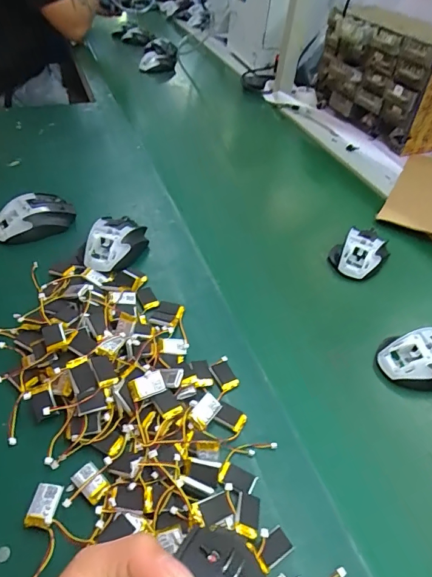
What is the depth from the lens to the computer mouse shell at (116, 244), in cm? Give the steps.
Opposite edges: (84, 246), (148, 246)
Real span parallel to the image plane: about 8.8 cm
Apparent span = 148 - 84 = 64 px
Focal length: about 410 px
Distance from the camera = focal length * real span / apparent span = 410 * 8.8 / 64 = 56.4 cm
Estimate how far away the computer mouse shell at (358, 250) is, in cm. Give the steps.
Opposite edges: (377, 234), (339, 274)
Real span parallel to the image plane: about 8.2 cm
Apparent span = sqrt((377 - 339)^2 + (274 - 234)^2) = 55 px
Distance from the camera = focal length * real span / apparent span = 410 * 8.2 / 55 = 61.1 cm
